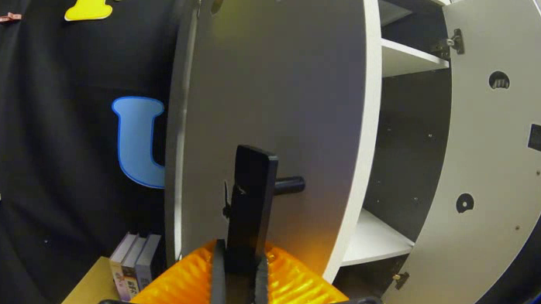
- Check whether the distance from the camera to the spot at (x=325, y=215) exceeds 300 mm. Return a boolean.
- False
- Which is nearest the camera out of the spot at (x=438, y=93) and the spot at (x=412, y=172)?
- The spot at (x=438, y=93)
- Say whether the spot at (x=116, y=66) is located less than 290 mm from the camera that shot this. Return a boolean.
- False
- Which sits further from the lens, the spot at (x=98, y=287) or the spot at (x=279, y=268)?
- The spot at (x=98, y=287)
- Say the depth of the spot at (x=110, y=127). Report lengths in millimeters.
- 626 mm
